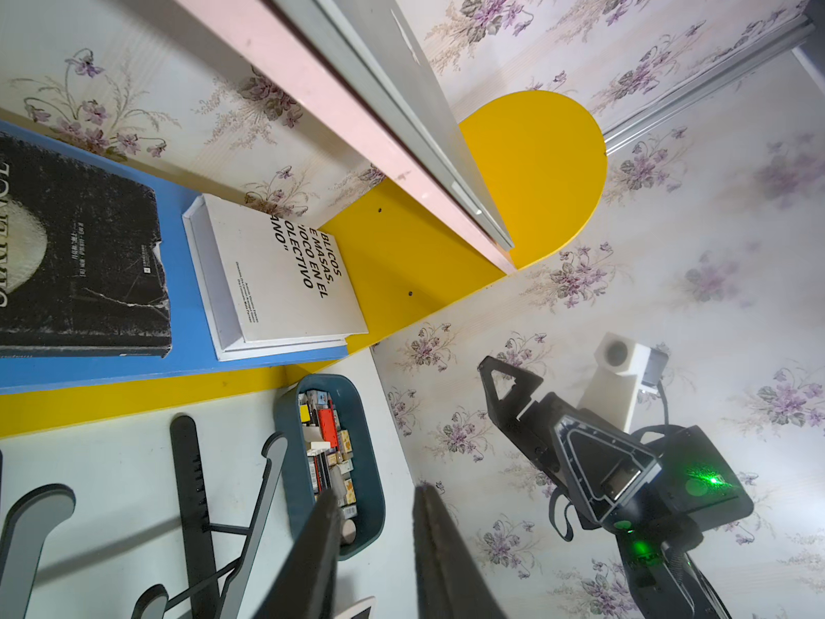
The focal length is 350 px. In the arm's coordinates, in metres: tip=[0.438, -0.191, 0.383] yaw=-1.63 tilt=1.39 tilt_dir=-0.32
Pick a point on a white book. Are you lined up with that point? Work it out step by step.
White book: at (283, 278)
Where the gripper would land if lowered vertically: (28, 592)
Offset right in the image ~ 0.063 m
Offset up in the image ~ 0.270 m
Image right, in the arm's axes = (cos(yaw), sin(yaw)) = (cos(-1.63), sin(-1.63)) = (-0.059, -0.998)
Image up, in the arm's axes = (-sin(yaw), cos(yaw)) = (0.998, -0.059)
Move = offset right * image right + offset up * image up = 0.063 * (-0.059, -0.998) + 0.270 * (0.998, -0.059) = (0.266, -0.079) m
Goal = tip + move = (0.438, -0.191) + (0.266, -0.079) = (0.704, -0.270) m
Distance to move = sqrt(0.266**2 + (-0.079)**2) = 0.277 m
Lined up (within 0.02 m)? 0.277 >= 0.02, so no
